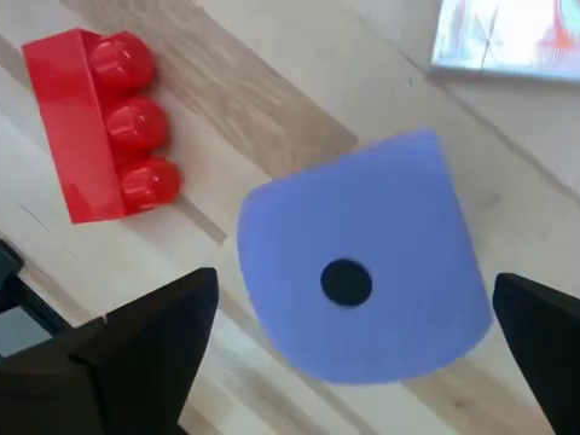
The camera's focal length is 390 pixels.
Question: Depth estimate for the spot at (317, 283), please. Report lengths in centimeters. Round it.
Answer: 13

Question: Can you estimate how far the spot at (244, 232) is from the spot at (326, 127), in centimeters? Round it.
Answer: 9

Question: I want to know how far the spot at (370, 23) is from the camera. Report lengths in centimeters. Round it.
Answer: 18

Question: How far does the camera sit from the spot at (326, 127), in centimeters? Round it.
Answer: 20

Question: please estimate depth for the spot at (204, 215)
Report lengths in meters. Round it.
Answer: 0.23

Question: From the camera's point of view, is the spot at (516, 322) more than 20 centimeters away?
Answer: No

